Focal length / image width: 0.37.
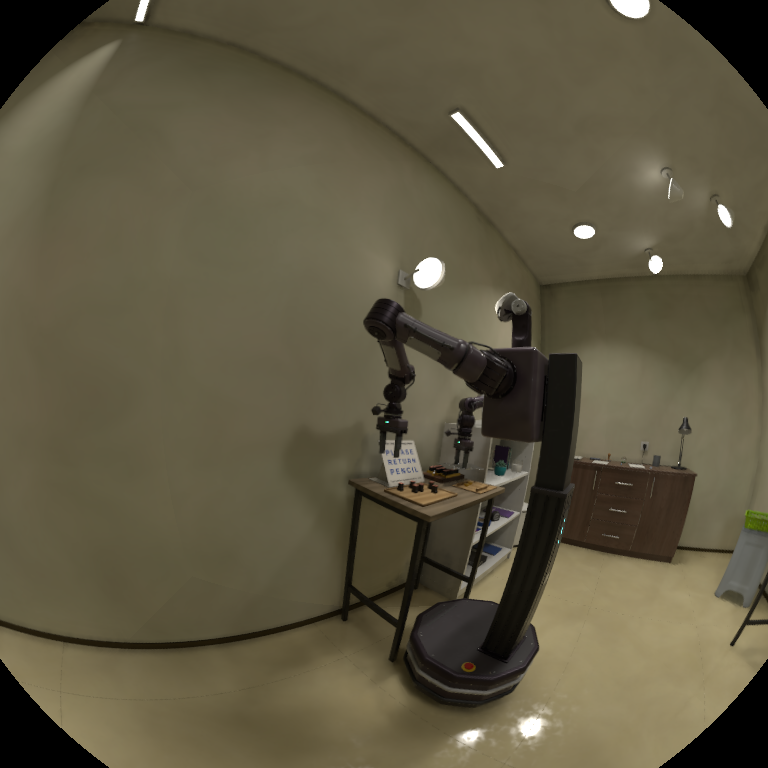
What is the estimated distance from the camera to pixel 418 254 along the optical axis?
1.41m

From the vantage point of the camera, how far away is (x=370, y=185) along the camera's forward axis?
1.17 meters

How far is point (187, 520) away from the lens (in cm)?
70.2

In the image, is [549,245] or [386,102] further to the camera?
[549,245]

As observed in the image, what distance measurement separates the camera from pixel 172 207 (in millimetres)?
618

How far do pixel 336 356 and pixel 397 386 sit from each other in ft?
0.97

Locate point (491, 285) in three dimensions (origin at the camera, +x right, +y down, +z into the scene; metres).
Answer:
(0.823, -0.754, 1.984)

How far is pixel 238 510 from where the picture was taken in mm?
830

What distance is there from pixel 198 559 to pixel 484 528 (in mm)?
1234

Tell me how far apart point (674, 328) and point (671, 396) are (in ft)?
2.21

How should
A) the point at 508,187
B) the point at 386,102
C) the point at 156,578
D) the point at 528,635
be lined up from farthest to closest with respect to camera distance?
the point at 508,187
the point at 386,102
the point at 528,635
the point at 156,578

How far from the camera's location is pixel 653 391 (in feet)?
6.09

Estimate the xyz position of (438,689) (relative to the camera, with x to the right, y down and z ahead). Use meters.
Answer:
(0.189, 1.058, 0.560)

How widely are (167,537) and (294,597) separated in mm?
616

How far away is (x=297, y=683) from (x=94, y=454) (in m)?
1.06

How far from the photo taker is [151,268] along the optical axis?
0.61 m

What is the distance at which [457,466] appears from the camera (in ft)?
4.10

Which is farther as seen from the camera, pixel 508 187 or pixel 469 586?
pixel 508 187

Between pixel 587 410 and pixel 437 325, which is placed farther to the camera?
pixel 587 410

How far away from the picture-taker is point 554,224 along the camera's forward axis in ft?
5.90

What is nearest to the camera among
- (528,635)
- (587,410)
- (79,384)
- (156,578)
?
(79,384)

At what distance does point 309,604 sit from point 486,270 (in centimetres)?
236.6

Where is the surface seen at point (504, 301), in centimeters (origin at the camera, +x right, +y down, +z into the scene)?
(40.7, -27.9, 87.6)
